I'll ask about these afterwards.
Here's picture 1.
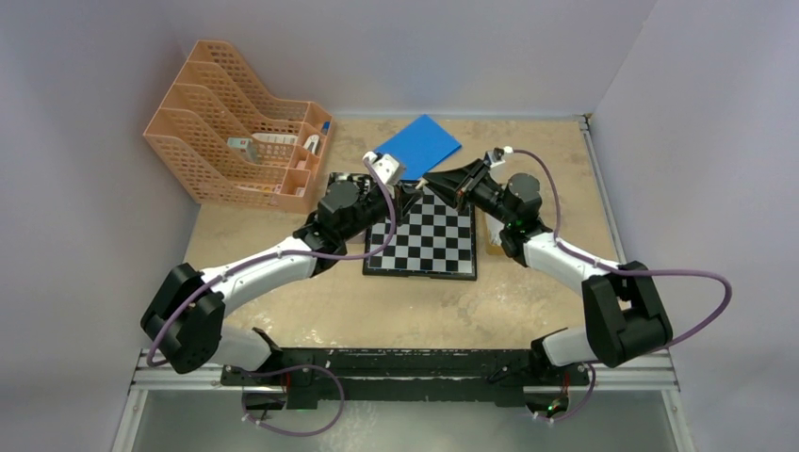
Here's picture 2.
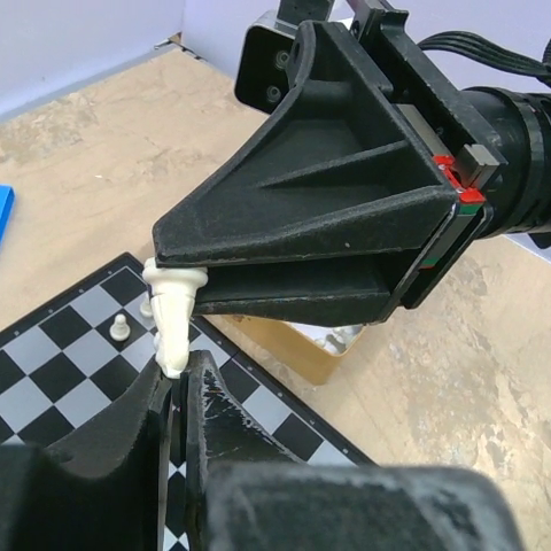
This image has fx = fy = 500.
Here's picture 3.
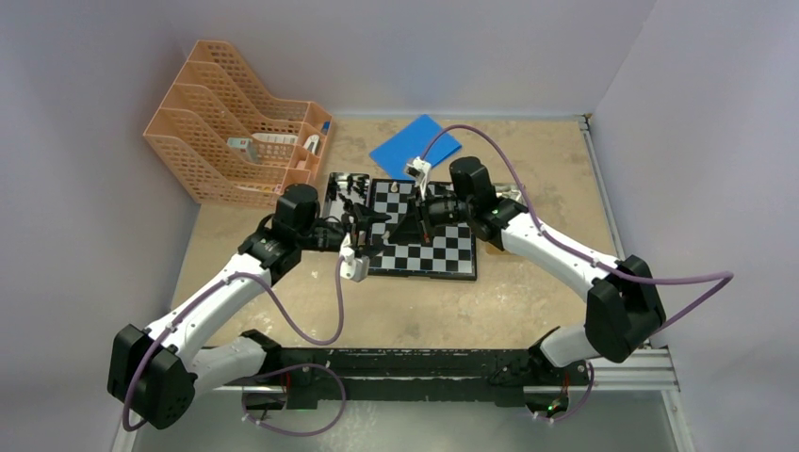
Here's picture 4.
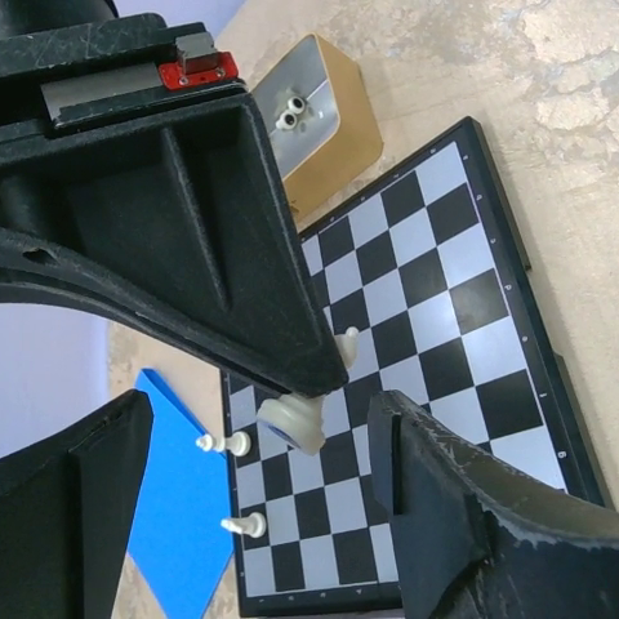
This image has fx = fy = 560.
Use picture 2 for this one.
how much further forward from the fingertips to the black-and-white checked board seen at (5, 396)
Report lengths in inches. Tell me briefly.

3.8 inches in the pointing direction.

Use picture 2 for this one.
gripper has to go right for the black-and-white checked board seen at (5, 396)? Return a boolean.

False

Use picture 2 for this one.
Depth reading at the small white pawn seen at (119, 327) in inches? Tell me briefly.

Roughly 15.5 inches.

